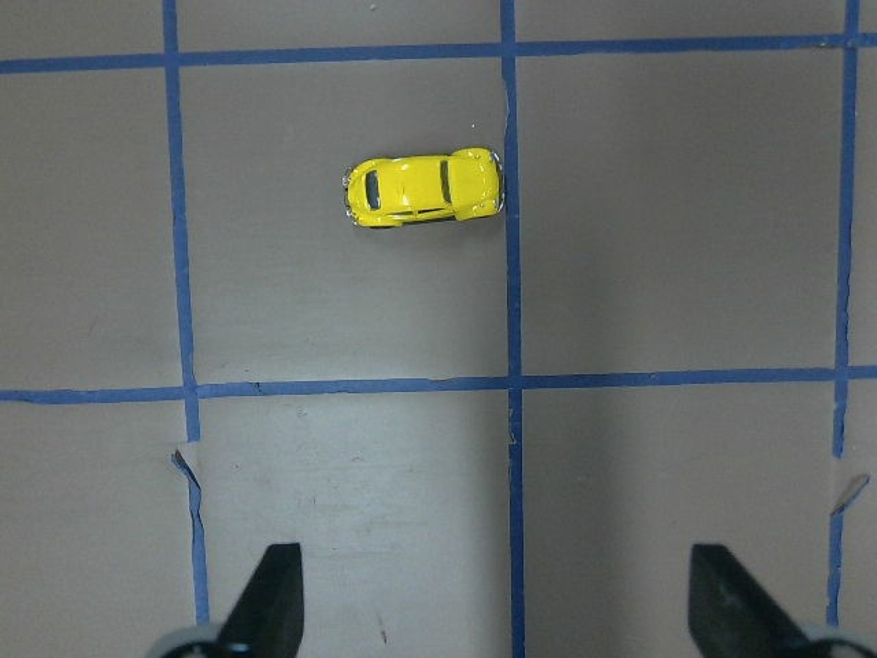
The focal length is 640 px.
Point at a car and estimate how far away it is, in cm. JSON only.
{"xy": [391, 192], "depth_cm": 42.4}
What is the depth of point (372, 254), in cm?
46.2
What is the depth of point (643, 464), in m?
0.47
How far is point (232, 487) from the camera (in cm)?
47.6
